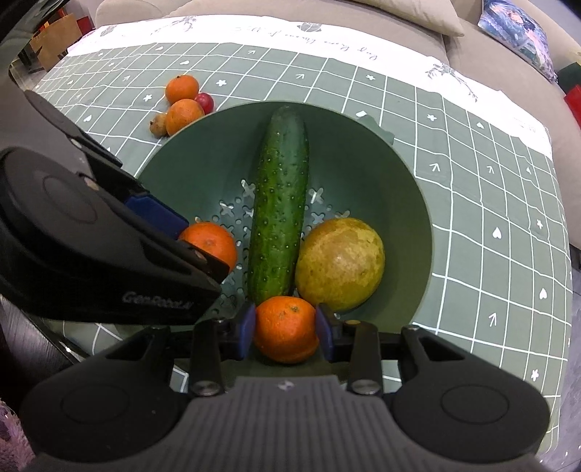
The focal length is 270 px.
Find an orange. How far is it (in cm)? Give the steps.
Position in the image: (285, 335)
Edge pixels: (284, 363), (289, 296)
Apparent size = √((289 - 284)² + (363 - 296)²) = 67 px
Physical size ≈ 4.1 cm
Depth = focal length × physical size / apparent size = 270 × 4.1 / 67 = 16.5 cm
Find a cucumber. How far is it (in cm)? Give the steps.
Position in the image: (283, 163)
Edge pixels: (254, 204), (304, 209)
Apparent size = √((304 - 254)² + (209 - 204)²) = 50 px
Physical size ≈ 3.4 cm
Depth = focal length × physical size / apparent size = 270 × 3.4 / 50 = 18.4 cm
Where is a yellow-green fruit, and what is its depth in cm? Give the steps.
Position in the image: (341, 256)
Edge pixels: (299, 253), (382, 274)
Apparent size = √((382 - 299)² + (274 - 253)²) = 86 px
Physical size ≈ 5.7 cm
Depth = focal length × physical size / apparent size = 270 × 5.7 / 86 = 17.9 cm
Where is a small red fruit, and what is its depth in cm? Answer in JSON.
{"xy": [204, 99], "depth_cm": 26.8}
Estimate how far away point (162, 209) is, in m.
0.153
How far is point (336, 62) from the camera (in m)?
0.343
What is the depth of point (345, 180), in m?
0.215
